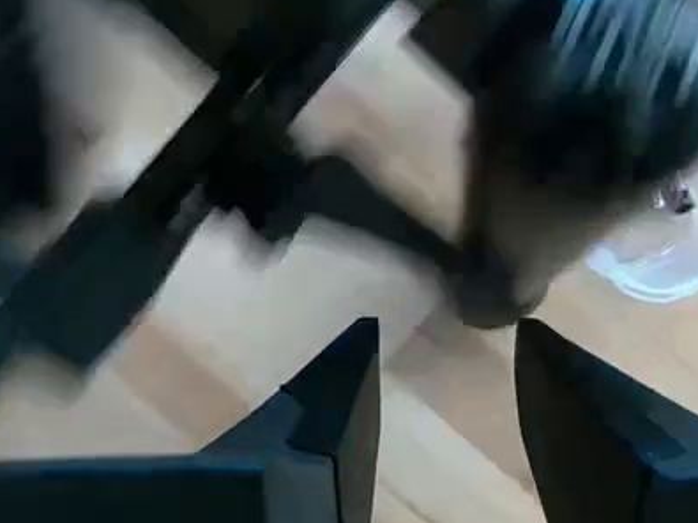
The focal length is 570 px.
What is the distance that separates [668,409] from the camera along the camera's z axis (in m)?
0.067

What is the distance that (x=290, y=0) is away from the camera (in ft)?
0.359

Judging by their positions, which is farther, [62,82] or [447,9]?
[62,82]

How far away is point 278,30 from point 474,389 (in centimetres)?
21.7

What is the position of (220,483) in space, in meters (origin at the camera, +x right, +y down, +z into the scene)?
(-0.008, 0.014, 0.036)

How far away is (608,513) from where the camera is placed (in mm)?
68

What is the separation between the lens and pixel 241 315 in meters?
0.293

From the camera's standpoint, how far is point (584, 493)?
0.075 meters

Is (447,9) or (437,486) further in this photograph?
(437,486)

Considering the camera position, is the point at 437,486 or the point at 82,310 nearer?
the point at 82,310

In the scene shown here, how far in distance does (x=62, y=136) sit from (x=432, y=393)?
226 millimetres

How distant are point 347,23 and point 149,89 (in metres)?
0.213

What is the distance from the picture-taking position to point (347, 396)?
73 mm

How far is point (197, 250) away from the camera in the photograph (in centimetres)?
29.4

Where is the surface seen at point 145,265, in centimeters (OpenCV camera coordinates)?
(-4.2, 0.1, 12.4)

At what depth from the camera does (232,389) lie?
290mm

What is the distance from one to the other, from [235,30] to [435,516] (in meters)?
0.249

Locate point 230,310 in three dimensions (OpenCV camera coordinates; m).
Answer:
(-0.058, 0.024, 0.293)

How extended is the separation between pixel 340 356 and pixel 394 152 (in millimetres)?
219

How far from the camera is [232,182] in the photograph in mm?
125
